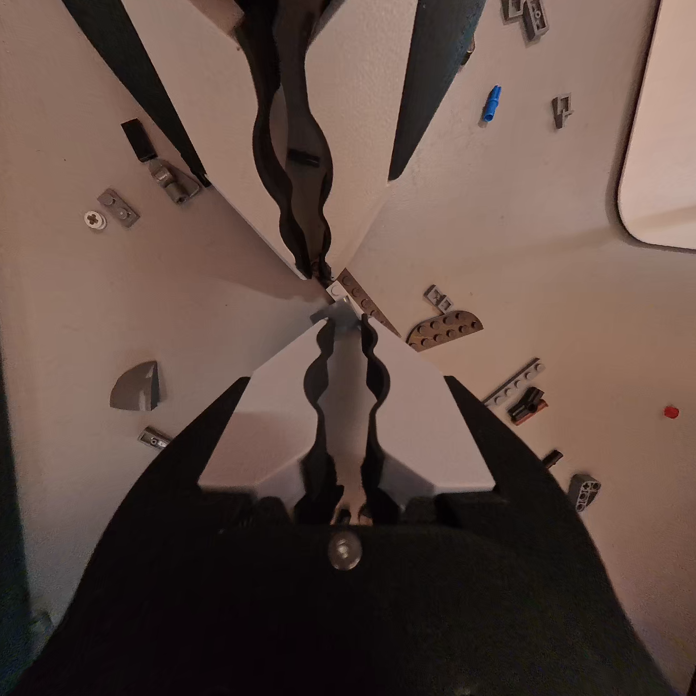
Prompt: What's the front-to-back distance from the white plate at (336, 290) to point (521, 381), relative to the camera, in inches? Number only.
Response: 1.0

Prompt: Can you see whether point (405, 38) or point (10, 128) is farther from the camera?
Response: point (10, 128)

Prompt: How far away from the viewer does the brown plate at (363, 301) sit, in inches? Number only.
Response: 6.3

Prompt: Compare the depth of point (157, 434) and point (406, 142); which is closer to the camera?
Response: point (406, 142)

